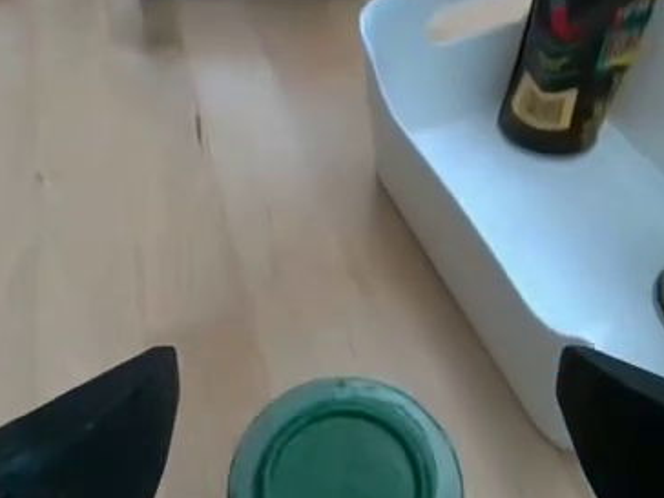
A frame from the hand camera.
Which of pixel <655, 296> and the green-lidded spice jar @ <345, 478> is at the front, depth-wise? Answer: the green-lidded spice jar @ <345, 478>
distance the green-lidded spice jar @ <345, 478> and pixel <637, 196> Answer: 0.234 m
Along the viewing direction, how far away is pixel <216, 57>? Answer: 0.368 m
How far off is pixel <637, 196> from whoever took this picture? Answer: 0.282 m
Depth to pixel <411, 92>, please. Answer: 0.293 m
